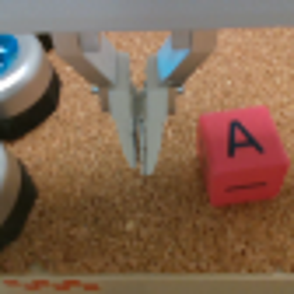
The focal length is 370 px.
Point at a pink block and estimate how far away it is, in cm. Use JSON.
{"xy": [243, 155], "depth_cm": 16.6}
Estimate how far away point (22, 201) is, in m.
0.187
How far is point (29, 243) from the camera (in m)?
0.185
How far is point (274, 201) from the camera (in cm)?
18.8
